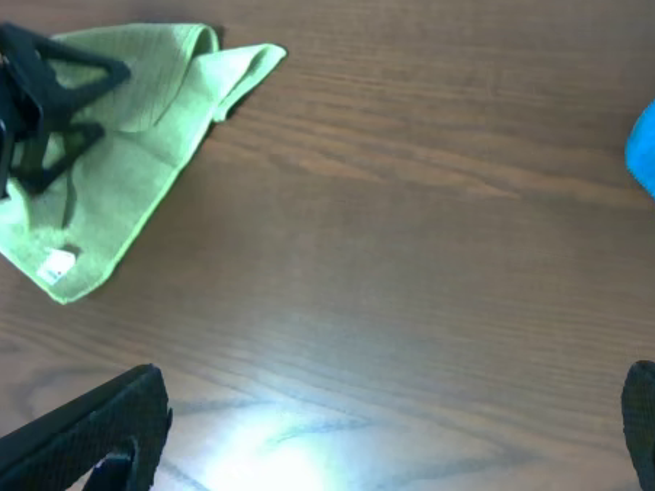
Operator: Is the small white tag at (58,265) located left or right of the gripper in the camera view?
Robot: Left.
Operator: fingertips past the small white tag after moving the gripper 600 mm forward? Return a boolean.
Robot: True
